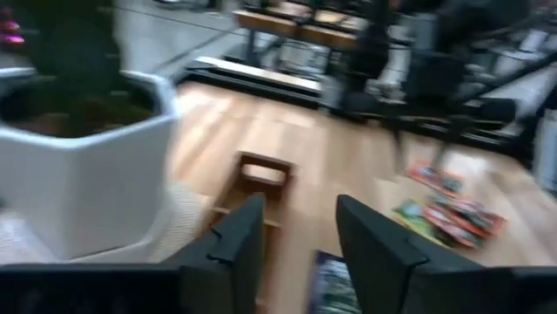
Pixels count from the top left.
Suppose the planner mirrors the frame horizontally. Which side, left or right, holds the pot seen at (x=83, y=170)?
right
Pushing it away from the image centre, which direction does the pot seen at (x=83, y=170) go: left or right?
left
